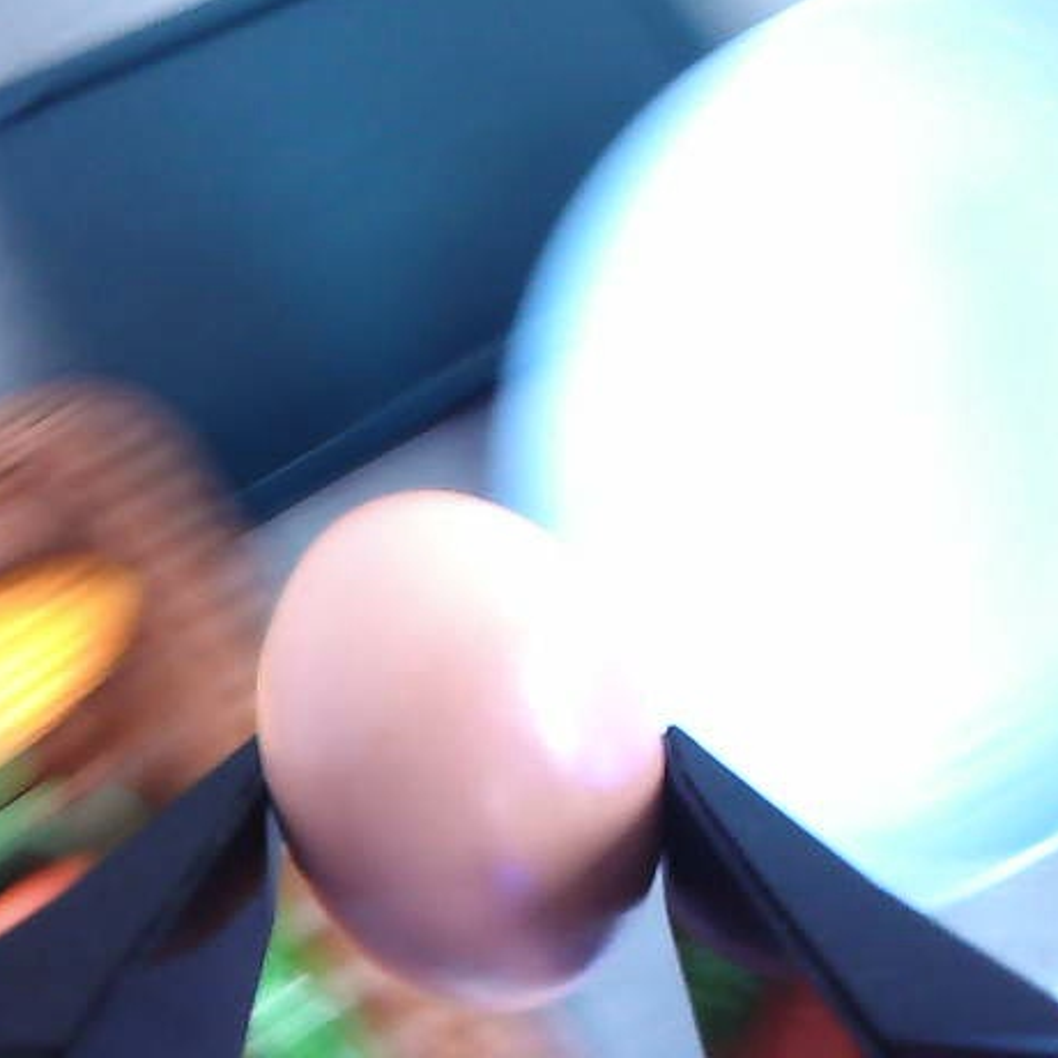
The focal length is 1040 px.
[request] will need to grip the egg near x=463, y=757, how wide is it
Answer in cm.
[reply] 3.9
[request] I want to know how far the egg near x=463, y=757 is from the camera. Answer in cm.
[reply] 10.0
